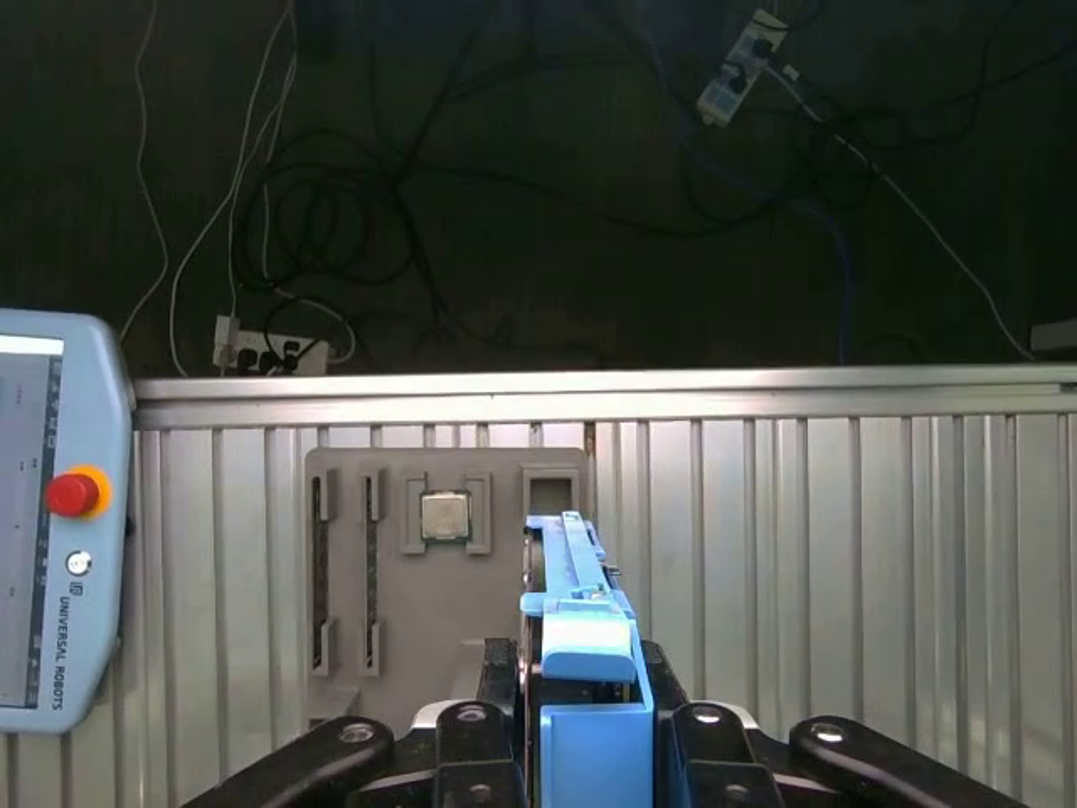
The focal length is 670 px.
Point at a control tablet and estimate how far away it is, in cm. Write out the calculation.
Position in the image: (53, 539)
Opposite edges: (66, 313), (66, 731)
Apparent span = 731 - 313 = 418 px
True span ≈ 29.2 cm
Depth = focal length * true span / apparent span = 670 * 29.2 / 418 = 46.8 cm
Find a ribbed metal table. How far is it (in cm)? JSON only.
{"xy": [842, 556], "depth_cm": 49.5}
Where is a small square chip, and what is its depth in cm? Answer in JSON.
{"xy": [443, 517], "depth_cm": 47.3}
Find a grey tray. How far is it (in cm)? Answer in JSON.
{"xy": [364, 659], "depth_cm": 46.5}
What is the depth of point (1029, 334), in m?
1.329
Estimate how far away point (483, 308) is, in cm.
131.8
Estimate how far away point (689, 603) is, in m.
0.495
